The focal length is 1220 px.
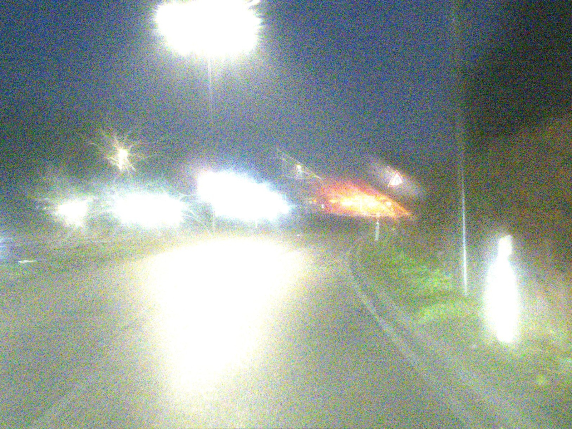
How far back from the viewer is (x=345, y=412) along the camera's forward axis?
9.06m

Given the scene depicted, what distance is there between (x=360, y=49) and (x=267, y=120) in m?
5.00

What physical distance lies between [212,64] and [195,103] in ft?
5.97

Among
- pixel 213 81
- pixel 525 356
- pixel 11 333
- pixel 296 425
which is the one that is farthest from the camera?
pixel 213 81

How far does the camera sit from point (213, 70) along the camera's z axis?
5312 centimetres

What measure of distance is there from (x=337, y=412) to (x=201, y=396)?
1249 mm

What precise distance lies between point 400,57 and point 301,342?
4041cm

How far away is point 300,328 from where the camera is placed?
14878 millimetres

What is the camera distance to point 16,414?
8.80m

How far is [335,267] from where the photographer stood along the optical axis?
175 ft

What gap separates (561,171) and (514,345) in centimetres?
172

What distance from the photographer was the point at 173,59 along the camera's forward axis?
2080 inches

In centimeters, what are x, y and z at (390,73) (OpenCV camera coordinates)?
(450, -606, 5296)

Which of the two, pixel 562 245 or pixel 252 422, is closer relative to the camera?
pixel 252 422

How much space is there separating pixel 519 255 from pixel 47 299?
25.8 feet

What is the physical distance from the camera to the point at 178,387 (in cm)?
1039

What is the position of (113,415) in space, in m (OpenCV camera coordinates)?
(-1.24, 1.43, 8.76)

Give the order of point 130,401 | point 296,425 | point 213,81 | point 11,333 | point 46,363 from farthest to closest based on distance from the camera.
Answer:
1. point 213,81
2. point 11,333
3. point 46,363
4. point 130,401
5. point 296,425

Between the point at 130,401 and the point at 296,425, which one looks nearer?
the point at 296,425

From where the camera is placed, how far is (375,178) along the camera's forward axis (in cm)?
5318

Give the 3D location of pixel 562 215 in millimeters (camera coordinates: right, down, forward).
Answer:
(2741, 11, 12173)

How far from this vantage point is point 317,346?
43.3 ft
